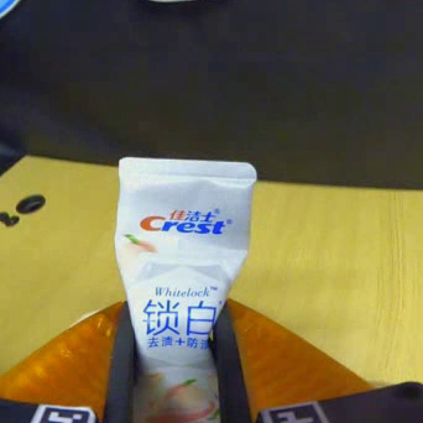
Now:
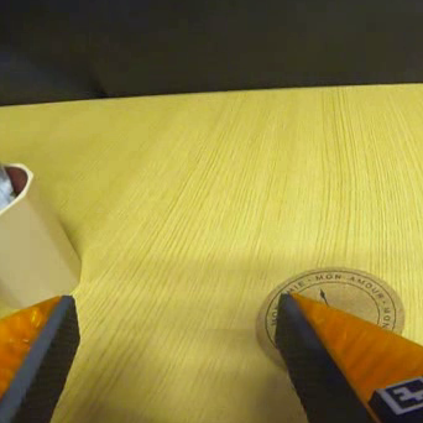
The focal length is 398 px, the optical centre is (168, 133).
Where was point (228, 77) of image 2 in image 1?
[296, 174]
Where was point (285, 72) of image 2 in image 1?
[350, 176]
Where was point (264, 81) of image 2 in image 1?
[329, 180]
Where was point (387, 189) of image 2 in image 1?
out of view
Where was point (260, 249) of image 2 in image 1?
hidden
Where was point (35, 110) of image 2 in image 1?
[98, 177]
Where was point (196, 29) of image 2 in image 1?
[276, 134]
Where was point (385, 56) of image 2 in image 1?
out of view
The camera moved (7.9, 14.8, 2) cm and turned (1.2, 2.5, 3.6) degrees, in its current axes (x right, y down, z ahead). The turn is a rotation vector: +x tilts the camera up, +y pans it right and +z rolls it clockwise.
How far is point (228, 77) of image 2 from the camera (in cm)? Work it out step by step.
Same point in image 1: (296, 174)
Lens distortion: too large to triangulate
Depth by eye ≈ 50.8 cm
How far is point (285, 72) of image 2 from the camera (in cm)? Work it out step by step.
Same point in image 1: (350, 176)
Lens distortion: too large to triangulate
Depth by eye ≈ 47.6 cm
